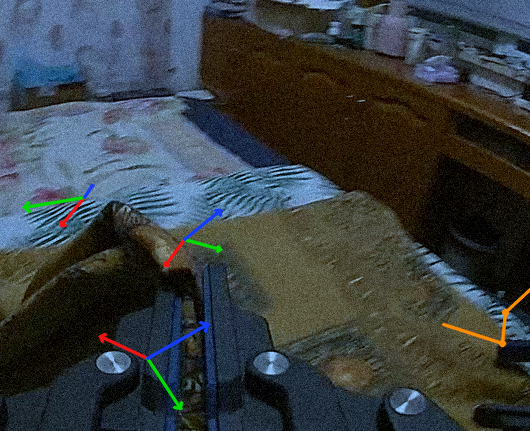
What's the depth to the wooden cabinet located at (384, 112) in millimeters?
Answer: Somewhere near 1532 mm.
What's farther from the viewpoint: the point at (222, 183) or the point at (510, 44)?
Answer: My answer is the point at (510, 44).
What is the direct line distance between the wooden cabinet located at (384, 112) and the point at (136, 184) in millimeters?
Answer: Approximately 946 mm.
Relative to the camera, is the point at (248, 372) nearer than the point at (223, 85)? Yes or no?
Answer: yes
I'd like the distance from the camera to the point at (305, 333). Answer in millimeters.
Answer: Somewhere near 343 mm.
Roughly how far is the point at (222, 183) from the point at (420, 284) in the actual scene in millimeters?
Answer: It's about 269 mm.
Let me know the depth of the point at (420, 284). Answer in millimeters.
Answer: The point at (420, 284) sits about 419 mm away.
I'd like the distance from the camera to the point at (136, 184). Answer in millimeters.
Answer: The point at (136, 184) sits about 1025 mm away.
